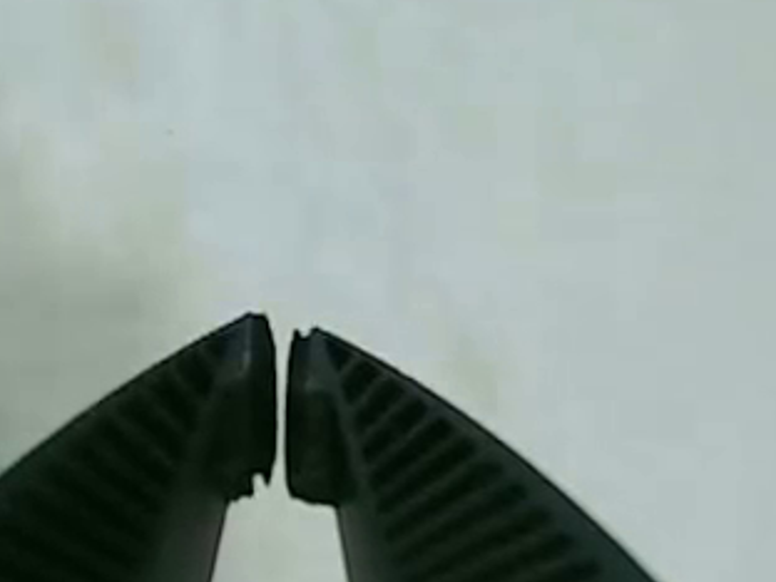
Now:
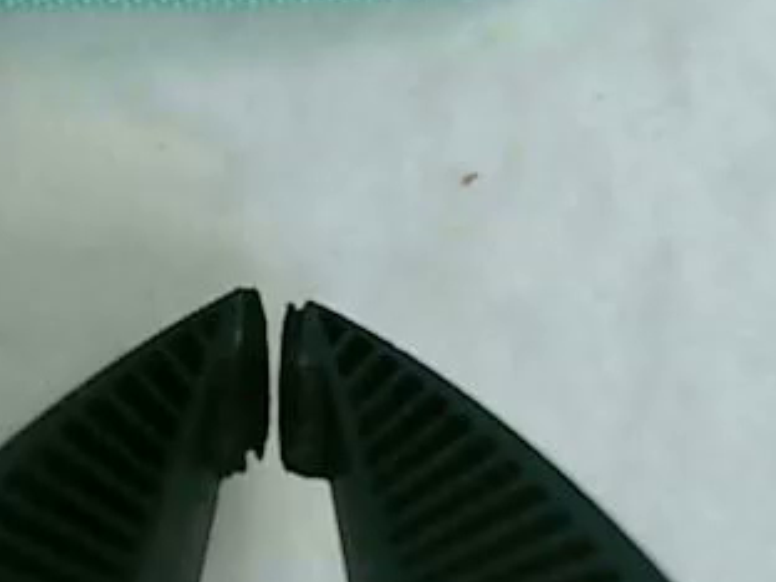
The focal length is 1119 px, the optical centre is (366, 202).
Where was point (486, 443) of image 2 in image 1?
on the gripper
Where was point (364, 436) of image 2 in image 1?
on the gripper
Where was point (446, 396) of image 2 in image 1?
on the gripper
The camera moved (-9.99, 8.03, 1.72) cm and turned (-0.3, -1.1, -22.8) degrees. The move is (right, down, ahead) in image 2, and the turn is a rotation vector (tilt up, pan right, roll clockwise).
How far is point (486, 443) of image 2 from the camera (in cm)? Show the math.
Match in image 1: it moves with the camera, so can't triangulate
Depth by eye ≈ 10.8 cm
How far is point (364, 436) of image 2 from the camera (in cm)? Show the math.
Match in image 1: it moves with the camera, so can't triangulate
Depth by eye ≈ 11.2 cm
